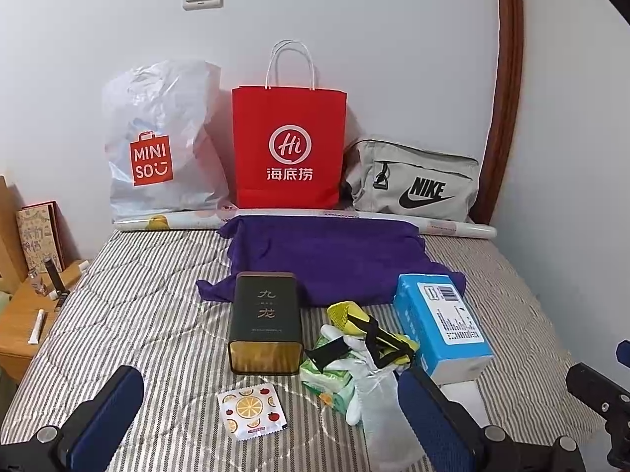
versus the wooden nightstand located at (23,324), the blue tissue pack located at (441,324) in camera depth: closer
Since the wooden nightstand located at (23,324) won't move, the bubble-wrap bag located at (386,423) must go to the left in the image to meet it.
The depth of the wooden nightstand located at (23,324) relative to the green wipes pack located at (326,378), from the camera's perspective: farther.
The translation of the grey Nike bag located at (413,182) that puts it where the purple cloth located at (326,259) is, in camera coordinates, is 22 centimeters to the left, 18 centimeters down and 7 centimeters back.
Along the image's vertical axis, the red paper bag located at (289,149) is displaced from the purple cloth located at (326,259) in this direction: up.
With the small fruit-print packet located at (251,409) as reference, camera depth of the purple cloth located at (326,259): farther.
